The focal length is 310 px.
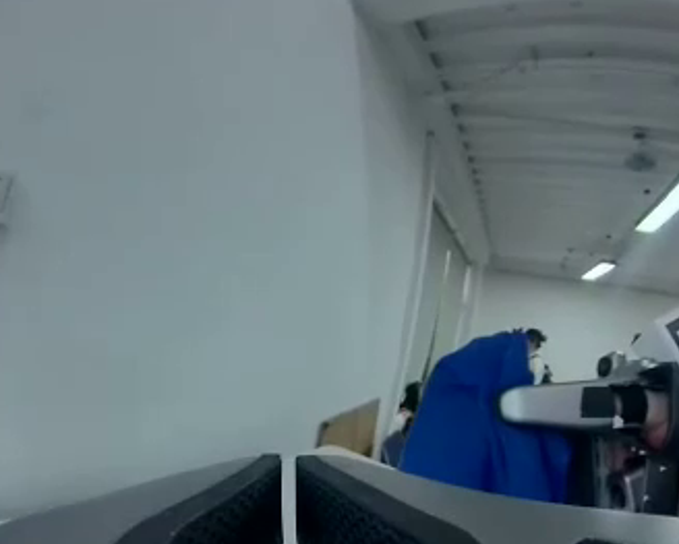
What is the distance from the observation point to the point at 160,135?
52.2 cm

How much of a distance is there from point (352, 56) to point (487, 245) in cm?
453.4

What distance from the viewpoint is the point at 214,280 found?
2.181 feet

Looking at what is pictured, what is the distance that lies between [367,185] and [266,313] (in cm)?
74.0

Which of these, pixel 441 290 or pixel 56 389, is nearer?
pixel 56 389

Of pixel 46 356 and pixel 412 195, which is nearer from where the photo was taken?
pixel 46 356

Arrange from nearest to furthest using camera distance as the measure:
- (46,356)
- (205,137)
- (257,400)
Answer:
(46,356) → (205,137) → (257,400)

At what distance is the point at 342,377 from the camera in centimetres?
127.0

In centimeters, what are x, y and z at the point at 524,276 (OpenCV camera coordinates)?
(322.8, 2.5, 525.2)

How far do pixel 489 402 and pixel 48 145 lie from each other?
25.30 inches

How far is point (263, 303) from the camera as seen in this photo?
816 mm

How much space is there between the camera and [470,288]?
5335 mm

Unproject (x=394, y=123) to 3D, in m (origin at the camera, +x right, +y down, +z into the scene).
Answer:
(0.285, -0.738, 1.518)

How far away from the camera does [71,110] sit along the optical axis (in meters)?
0.371

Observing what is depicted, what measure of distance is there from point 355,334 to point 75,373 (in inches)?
41.87

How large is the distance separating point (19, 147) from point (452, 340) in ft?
16.873

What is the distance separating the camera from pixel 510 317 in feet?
16.774

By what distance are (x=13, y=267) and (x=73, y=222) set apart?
0.399ft

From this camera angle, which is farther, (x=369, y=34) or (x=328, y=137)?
(x=369, y=34)

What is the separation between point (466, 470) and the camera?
0.634ft

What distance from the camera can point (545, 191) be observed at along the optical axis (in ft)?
9.393

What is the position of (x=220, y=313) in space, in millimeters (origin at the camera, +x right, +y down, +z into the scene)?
(-274, 94, 684)

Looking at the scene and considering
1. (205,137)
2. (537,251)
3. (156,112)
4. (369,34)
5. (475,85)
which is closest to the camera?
(156,112)
